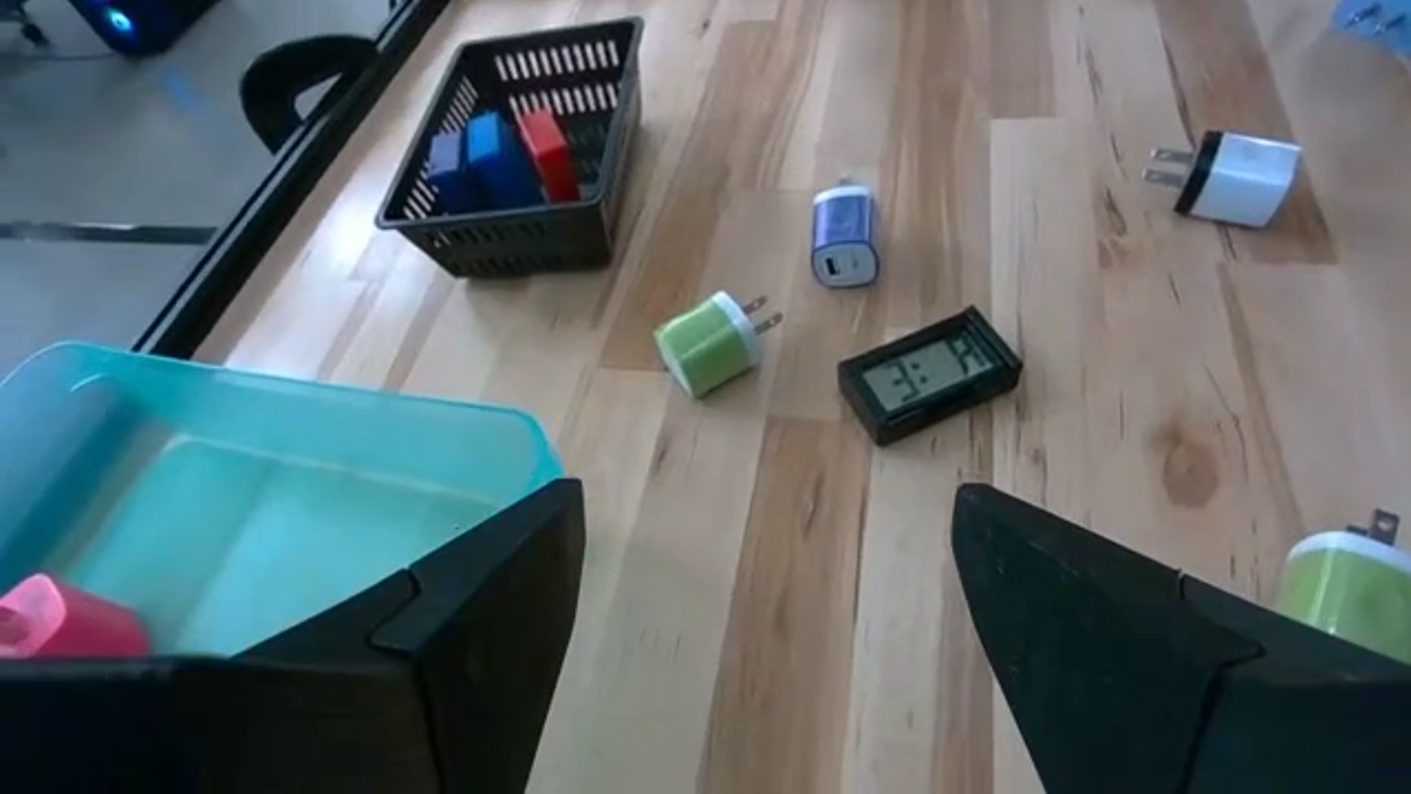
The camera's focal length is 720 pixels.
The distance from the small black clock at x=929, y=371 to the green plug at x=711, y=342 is 3.4 inches.
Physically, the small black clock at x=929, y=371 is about 2.5 inches in length.
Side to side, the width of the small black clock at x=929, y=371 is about 1.4 inches.
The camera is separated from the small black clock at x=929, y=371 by 11.0 inches.
